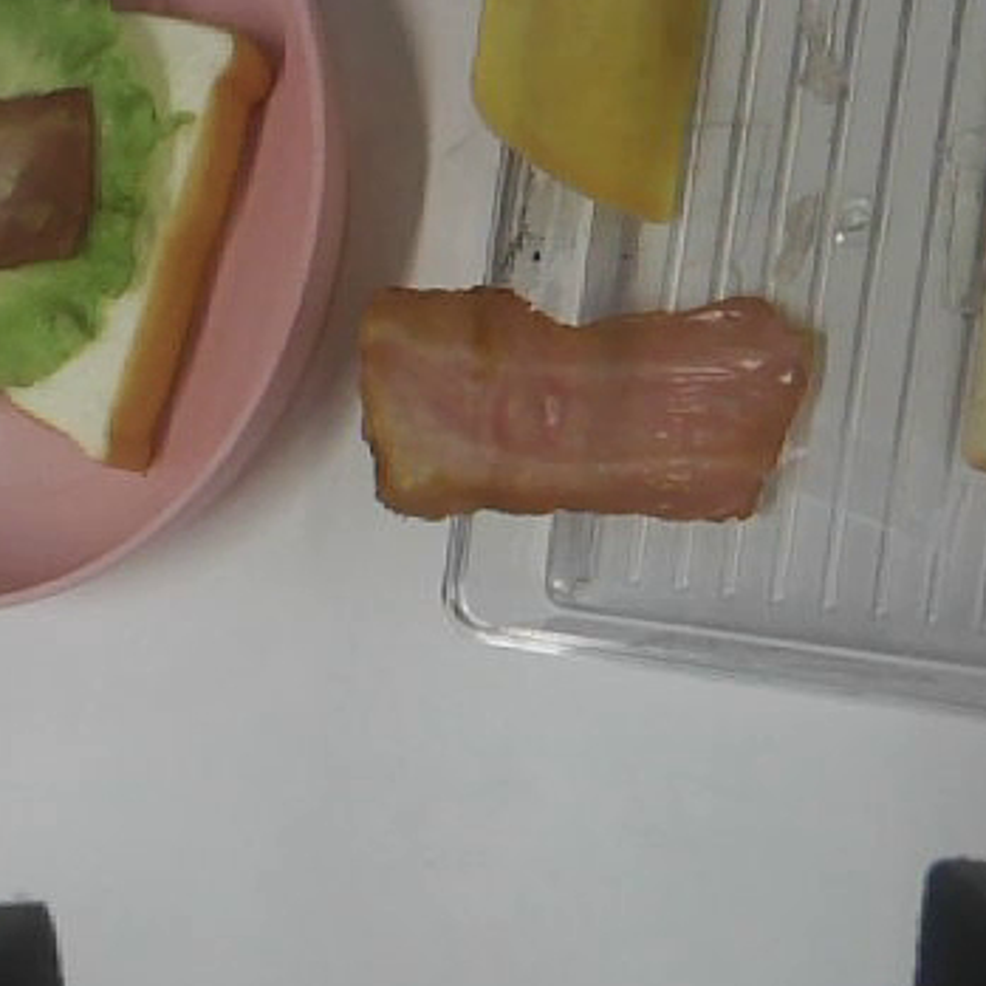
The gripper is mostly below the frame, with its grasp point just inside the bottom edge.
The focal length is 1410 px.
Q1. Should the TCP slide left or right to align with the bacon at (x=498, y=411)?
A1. right

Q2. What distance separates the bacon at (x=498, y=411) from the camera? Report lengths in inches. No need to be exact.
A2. 11 inches

